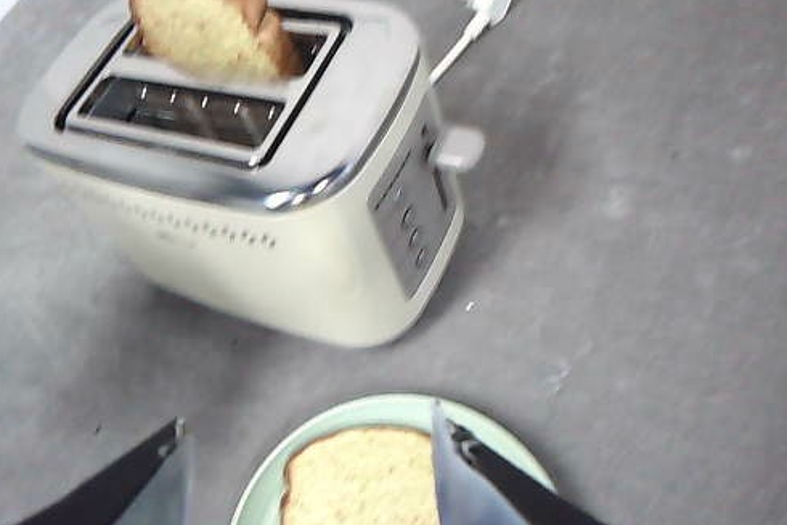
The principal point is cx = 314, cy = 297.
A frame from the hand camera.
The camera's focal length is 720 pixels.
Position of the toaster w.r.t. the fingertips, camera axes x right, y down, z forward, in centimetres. (-1.1, -7.3, 22.8)
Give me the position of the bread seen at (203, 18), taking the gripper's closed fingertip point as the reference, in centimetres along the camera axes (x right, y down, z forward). (-6.6, -19.0, 29.3)
